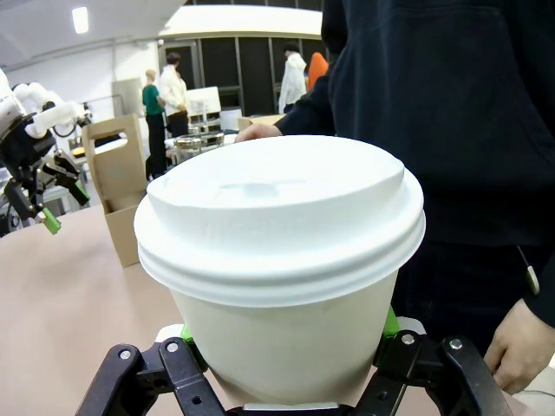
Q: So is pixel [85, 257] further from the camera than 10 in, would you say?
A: Yes.
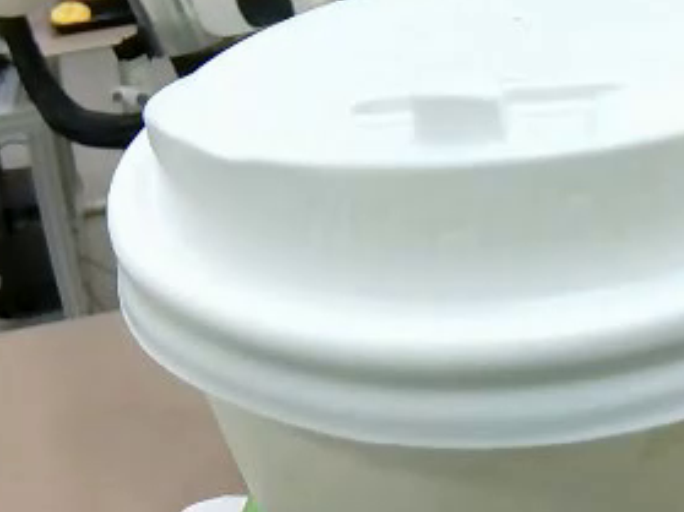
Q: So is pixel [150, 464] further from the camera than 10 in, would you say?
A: Yes.
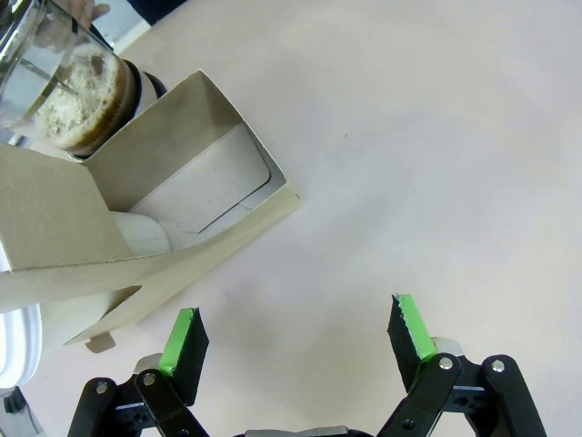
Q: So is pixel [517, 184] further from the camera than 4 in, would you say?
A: Yes.
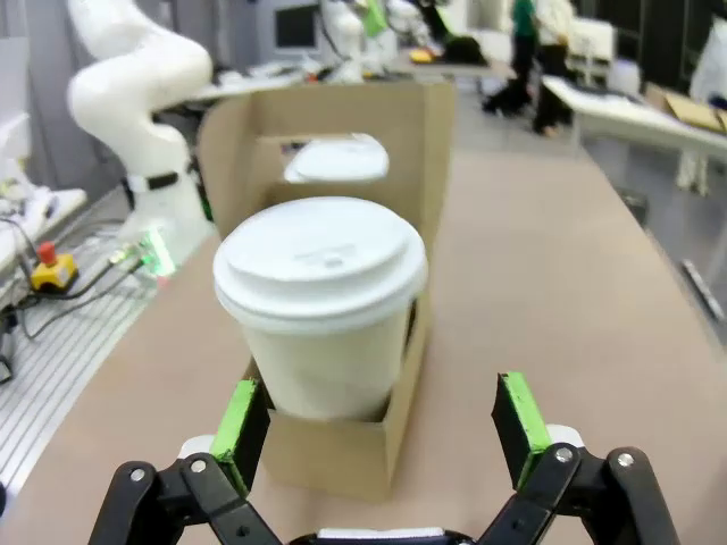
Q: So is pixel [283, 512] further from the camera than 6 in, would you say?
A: Yes.
